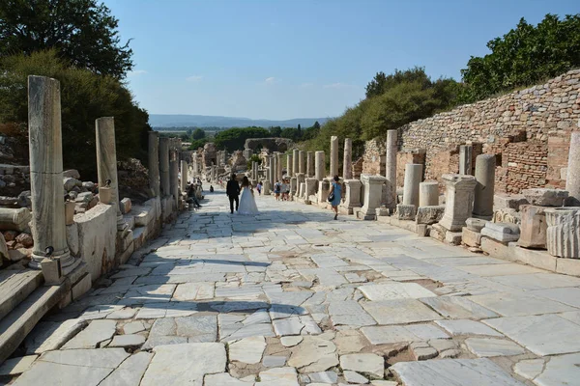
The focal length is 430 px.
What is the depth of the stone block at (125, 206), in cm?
939.5
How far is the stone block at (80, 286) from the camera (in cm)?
525.0
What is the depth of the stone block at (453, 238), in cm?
802.7
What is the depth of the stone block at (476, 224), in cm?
755.9
